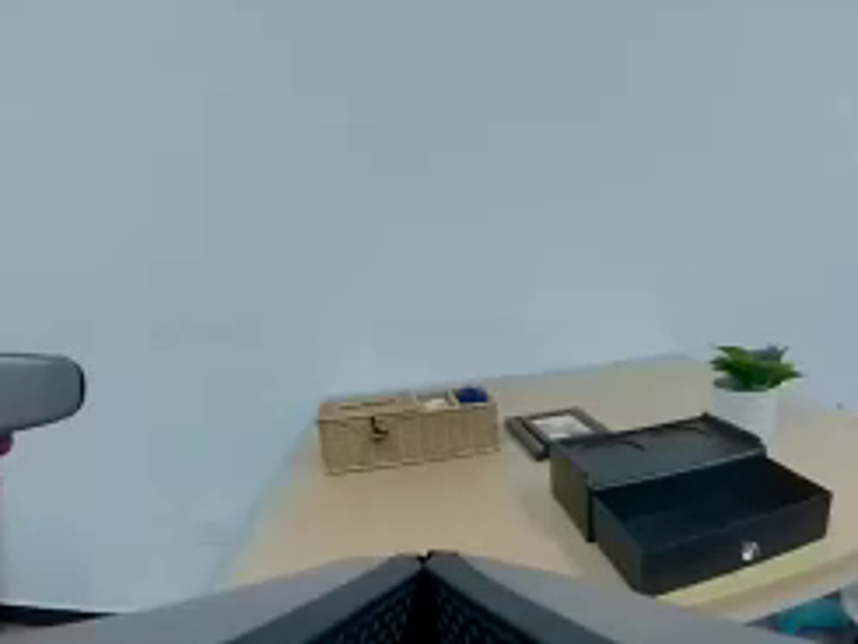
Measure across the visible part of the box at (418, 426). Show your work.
Real size ≈ 30.1 cm
Edge pixels: (319, 438), (496, 418)
Size in the image = √((496 − 319)² + (438 − 418)²) = 178 px
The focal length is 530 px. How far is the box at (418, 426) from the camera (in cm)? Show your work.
Distance from the camera = focal length × real size / size in the image = 530 × 30.1 / 178 = 89.6 cm
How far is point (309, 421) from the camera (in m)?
1.400
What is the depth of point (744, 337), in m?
1.472
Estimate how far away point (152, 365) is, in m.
1.359
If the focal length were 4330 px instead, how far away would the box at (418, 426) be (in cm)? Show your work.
Distance from the camera = focal length × real size / size in the image = 4330 × 30.1 / 178 = 732.2 cm
